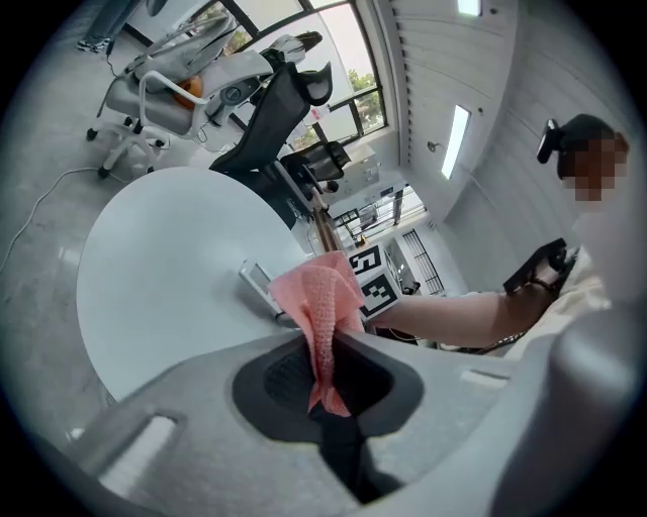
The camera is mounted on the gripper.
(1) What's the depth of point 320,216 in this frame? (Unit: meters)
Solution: Maybe 3.621 m.
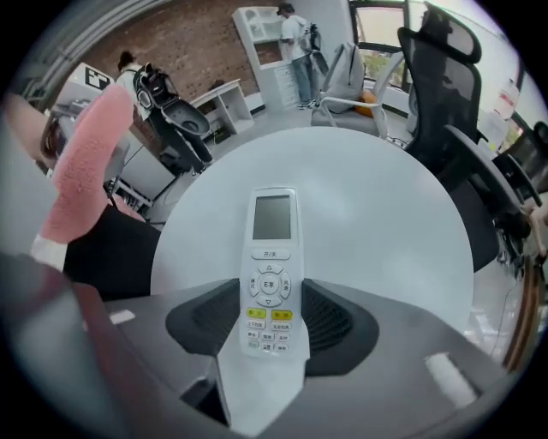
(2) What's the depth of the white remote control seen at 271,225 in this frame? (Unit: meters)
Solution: Maybe 0.116 m.
